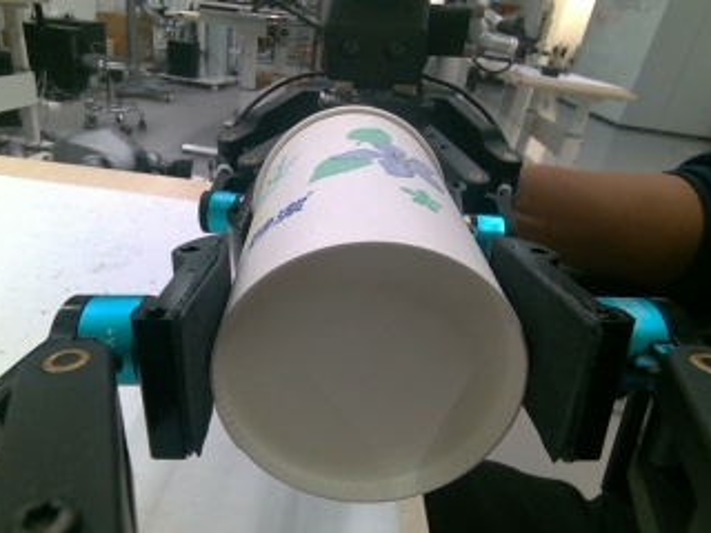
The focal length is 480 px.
Prompt: From the camera, how far is point 414,312? In cm, please. Return JSON.
Response: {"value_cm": 7.8}

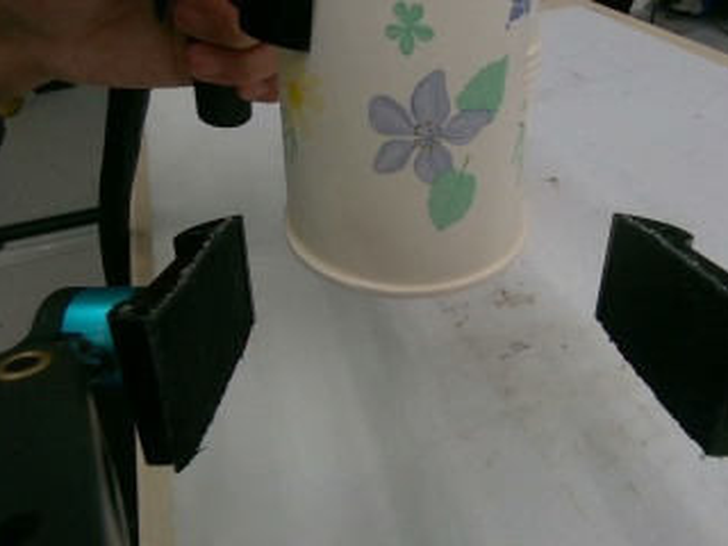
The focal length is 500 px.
Prompt: From the camera, how far is point 431,26? In cm, please. Return JSON.
Response: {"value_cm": 8.9}

